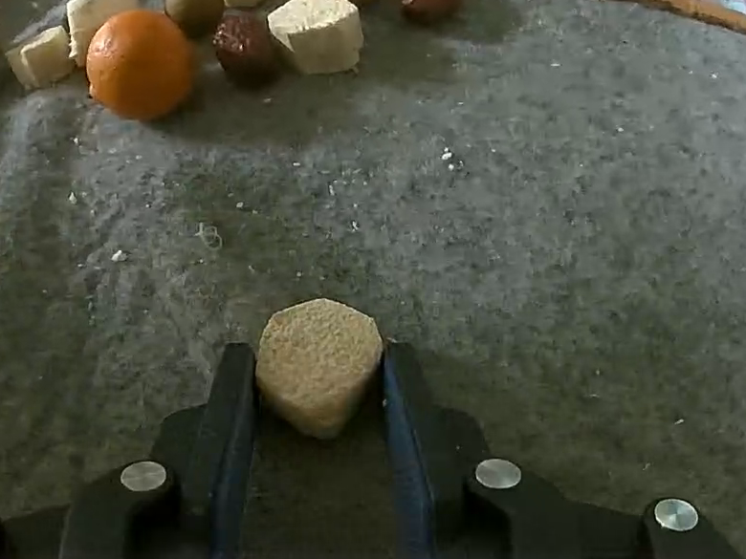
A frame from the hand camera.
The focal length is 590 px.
> Suppose a depth sensor's output is colored so far things are bright and near things are dark. Which of the beige fruit chunk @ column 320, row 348 or the small brown fruit @ column 246, row 51 shows up brighter?
the small brown fruit
> Say the small brown fruit @ column 246, row 51 is blown leftward. Does it drift toward the middle or the edge of the image?
the edge
> To centre the small brown fruit @ column 246, row 51 in the photo, should the small brown fruit @ column 246, row 51 be slid right or left, as seen from the camera?
right
> Would a depth camera at this viewpoint give the small brown fruit @ column 246, row 51 a lesser depth reading than the beige fruit chunk?
no
